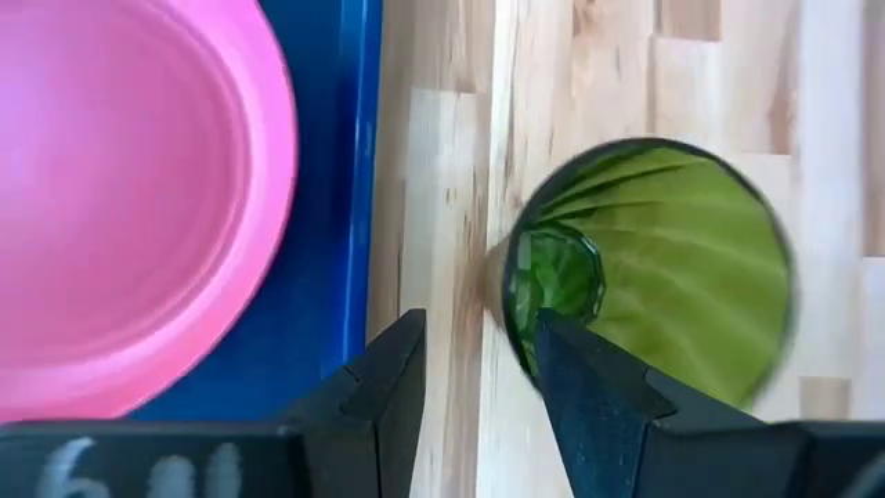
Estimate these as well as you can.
[request] Is a leftward sweep from the image centre the one that risks meeting the tray at pixel 296,336?
[reply] yes
[request] If a grasp were aimed at the exact centre of this view, on which side of the gripper would the tray at pixel 296,336 be, left or right?
[reply] left
